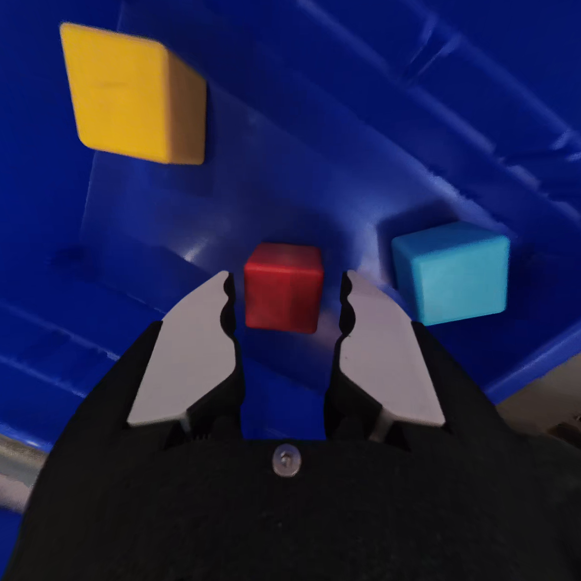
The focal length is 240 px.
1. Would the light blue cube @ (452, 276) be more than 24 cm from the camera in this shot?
nope
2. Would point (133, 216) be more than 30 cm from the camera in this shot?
nope
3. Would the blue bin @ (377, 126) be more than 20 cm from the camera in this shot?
nope
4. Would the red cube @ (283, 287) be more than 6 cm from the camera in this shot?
yep
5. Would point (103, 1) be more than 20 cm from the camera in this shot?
nope
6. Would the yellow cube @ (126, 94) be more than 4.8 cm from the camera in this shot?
yep
